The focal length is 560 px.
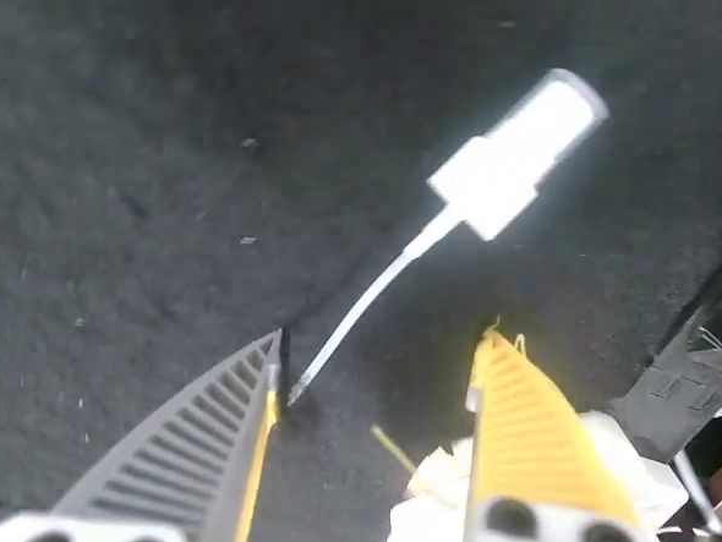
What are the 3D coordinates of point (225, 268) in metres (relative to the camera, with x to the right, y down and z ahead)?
(-0.042, -0.001, 0.174)

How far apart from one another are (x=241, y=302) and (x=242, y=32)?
0.264ft

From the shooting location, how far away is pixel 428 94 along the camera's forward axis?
153 mm

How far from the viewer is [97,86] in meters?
0.150

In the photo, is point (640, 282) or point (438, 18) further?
point (640, 282)

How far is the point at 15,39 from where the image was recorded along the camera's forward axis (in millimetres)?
145

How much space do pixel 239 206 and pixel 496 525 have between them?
0.117 metres

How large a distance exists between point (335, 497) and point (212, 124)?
14.6cm

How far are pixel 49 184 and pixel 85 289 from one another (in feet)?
0.114

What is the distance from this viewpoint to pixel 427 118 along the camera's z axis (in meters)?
0.155

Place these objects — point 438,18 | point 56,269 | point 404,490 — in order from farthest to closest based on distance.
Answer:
point 404,490
point 56,269
point 438,18

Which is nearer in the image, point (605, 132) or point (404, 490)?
point (605, 132)

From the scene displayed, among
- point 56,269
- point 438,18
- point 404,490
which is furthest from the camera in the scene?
point 404,490

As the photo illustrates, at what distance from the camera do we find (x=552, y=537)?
7.5cm

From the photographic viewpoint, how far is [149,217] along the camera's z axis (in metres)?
0.166

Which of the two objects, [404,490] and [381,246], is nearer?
[381,246]

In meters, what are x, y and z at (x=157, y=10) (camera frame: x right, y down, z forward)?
(-0.052, -0.067, 0.142)

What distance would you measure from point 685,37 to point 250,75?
116 mm

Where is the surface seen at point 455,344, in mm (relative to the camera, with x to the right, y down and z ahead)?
(32, 25, 187)

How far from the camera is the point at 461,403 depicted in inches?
7.79

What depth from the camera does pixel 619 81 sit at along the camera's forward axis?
0.154 m

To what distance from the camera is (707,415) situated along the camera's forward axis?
214 mm

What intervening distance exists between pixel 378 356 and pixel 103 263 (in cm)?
9.3
